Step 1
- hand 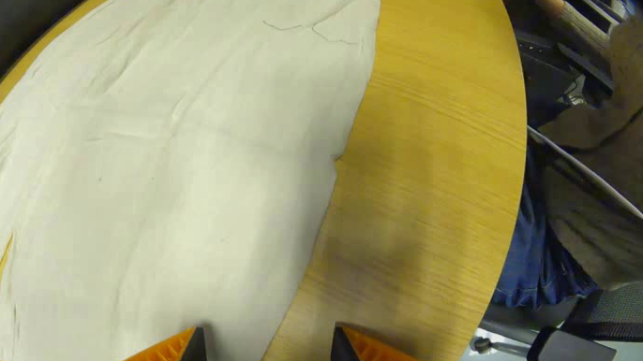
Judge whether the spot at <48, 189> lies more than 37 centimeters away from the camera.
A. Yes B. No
B
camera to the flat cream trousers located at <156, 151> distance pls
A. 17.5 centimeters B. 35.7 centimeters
A
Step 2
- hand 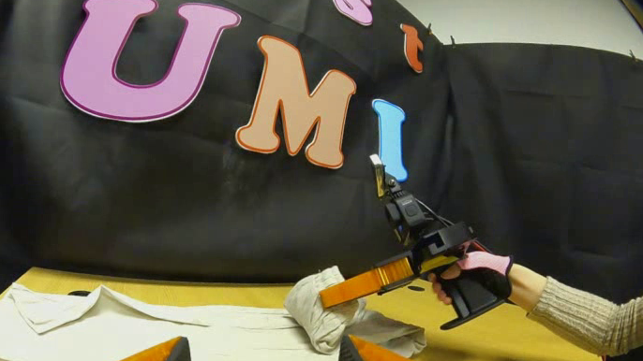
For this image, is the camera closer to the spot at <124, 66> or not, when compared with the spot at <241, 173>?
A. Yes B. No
A
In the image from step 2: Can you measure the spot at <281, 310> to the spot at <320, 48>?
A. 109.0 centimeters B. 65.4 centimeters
B
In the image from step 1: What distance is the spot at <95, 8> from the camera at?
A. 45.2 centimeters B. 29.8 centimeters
B
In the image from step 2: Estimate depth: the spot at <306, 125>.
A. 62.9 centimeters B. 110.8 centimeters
A
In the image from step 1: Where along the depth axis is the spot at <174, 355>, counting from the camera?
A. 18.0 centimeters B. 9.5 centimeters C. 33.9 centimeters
B
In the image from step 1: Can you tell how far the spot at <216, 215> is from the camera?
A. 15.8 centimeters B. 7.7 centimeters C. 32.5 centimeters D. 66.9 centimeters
A
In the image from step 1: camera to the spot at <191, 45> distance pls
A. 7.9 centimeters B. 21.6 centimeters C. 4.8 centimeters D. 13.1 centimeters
B
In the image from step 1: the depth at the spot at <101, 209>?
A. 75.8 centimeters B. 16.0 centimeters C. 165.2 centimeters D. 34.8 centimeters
B
